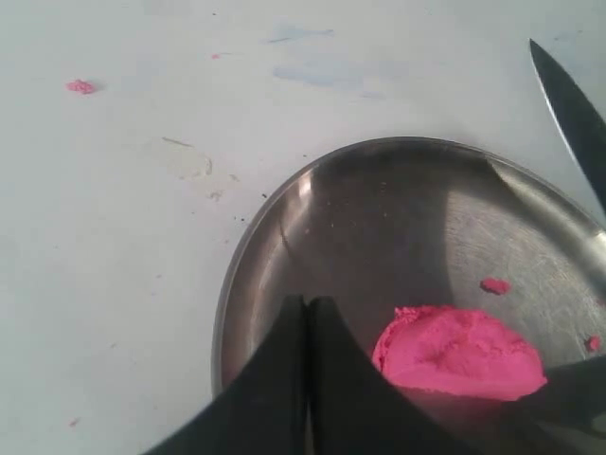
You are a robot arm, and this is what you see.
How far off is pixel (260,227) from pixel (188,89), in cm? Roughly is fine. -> 11 cm
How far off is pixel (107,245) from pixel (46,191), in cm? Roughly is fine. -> 4 cm
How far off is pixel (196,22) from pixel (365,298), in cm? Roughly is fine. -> 21 cm
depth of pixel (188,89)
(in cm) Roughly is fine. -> 28 cm
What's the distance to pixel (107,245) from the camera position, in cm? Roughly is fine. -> 22 cm
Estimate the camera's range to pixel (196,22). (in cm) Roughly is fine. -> 31 cm
